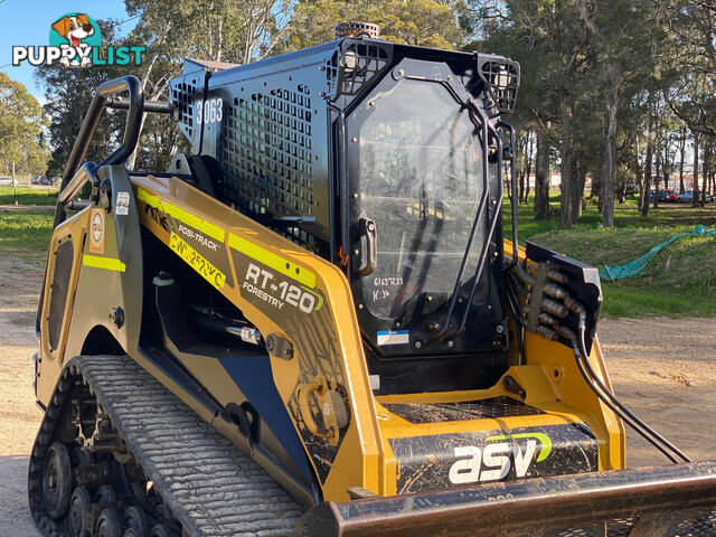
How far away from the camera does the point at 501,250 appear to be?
12.8 ft

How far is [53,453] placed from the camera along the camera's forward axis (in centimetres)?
434

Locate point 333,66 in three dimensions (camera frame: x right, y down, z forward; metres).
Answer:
(-0.10, -0.87, 3.39)

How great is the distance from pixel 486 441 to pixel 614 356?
778 centimetres

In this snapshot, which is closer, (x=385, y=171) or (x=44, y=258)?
(x=385, y=171)

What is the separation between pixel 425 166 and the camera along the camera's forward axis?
3689mm

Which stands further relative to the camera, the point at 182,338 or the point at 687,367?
the point at 687,367

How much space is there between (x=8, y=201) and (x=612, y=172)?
132ft

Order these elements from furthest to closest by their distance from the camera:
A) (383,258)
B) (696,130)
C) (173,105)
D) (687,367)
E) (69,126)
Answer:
1. (69,126)
2. (696,130)
3. (687,367)
4. (173,105)
5. (383,258)

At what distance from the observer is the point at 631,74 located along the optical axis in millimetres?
29703

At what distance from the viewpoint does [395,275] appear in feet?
11.6

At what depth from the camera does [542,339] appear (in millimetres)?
3756

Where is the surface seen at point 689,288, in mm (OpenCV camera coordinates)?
(6377, 376, 15195)

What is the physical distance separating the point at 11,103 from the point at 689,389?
2633 inches

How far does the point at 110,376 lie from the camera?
3.85m

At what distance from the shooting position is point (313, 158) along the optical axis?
3.51 m

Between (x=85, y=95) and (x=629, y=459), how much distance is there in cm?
4766

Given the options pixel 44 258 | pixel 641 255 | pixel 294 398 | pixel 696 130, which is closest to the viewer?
pixel 294 398

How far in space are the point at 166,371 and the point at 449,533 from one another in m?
1.79

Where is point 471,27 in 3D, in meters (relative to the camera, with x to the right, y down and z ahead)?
(5.09, -10.80, 35.41)

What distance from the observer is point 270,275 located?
122 inches

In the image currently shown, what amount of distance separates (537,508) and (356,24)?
2402mm

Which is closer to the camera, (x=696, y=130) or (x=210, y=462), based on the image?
(x=210, y=462)
